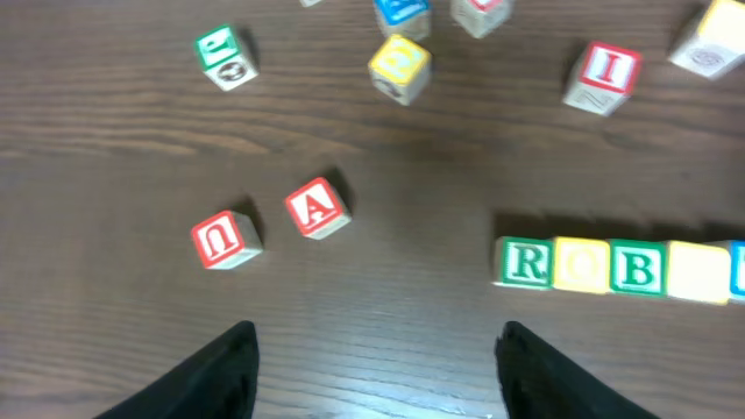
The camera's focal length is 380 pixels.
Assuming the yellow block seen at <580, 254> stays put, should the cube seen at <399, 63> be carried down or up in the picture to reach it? down
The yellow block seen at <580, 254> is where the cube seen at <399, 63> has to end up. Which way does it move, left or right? right
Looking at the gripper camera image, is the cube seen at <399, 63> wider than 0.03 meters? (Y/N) Y
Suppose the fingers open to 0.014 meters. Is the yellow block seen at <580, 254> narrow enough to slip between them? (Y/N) N
